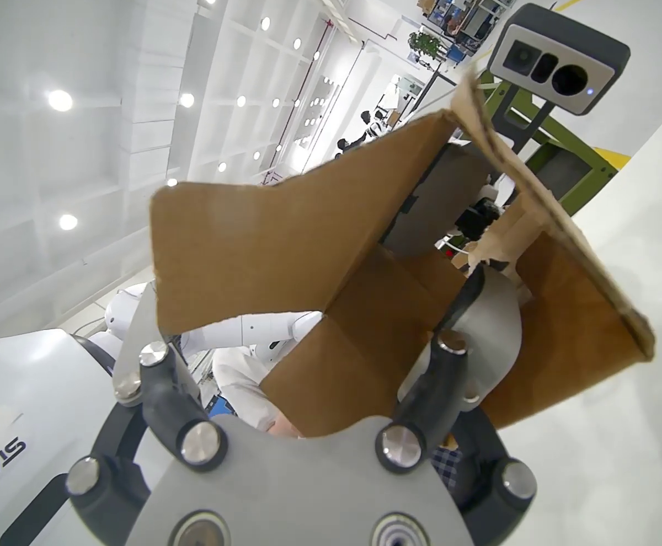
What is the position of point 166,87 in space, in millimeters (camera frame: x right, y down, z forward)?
(-2288, -2569, 3261)

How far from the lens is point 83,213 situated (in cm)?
326.8

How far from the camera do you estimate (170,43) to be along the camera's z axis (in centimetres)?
296.7

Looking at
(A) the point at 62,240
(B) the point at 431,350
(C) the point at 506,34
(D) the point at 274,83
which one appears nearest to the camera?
(B) the point at 431,350

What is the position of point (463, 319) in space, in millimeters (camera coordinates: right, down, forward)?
(40, 14, 82)

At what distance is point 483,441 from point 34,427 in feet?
1.091

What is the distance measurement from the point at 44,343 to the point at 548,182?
120.4 cm

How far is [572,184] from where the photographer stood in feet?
2.292

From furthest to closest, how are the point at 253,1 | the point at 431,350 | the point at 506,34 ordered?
the point at 253,1
the point at 506,34
the point at 431,350

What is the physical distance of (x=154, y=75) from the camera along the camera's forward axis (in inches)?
119.41

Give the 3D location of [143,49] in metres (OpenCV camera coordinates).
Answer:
(-2.278, -2.728, 2.745)

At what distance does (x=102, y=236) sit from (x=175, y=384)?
5.102 meters

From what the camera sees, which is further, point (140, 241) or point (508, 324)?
point (140, 241)

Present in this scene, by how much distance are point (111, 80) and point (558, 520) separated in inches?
183.87

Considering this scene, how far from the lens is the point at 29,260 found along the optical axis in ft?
9.665

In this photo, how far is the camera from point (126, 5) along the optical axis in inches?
95.31

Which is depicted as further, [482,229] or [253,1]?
[253,1]

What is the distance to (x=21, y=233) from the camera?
2.700 meters

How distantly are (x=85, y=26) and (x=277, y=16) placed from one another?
3009mm

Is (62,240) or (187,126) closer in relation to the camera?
(62,240)

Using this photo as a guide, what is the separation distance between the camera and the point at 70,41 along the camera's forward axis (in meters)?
2.192

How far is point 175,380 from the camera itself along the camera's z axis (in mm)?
69

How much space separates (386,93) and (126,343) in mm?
6149
